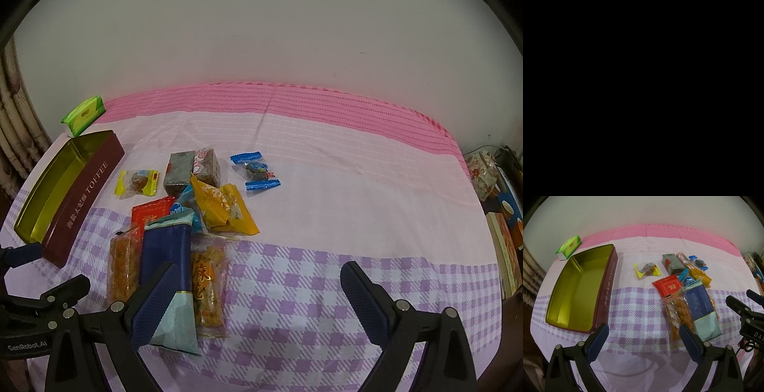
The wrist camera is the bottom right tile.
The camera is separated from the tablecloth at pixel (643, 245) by 28 centimeters.
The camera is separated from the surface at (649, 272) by 21 centimeters.
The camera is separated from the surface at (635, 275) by 22 centimeters.
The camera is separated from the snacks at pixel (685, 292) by 16 centimeters.
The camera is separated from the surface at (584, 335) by 16 centimeters.
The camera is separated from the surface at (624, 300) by 19 centimeters.
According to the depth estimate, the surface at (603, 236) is 35 centimeters from the camera.
